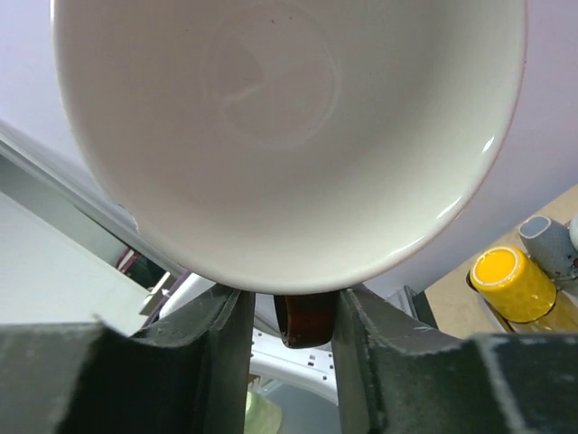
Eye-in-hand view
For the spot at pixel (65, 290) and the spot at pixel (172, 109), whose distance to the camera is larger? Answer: The spot at pixel (65, 290).
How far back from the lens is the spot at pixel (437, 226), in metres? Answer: 0.110m.
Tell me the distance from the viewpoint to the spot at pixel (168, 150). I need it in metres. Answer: 0.112m.
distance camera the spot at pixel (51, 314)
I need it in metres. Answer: 2.301m.
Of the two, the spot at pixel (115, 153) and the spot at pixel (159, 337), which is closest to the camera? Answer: The spot at pixel (159, 337).
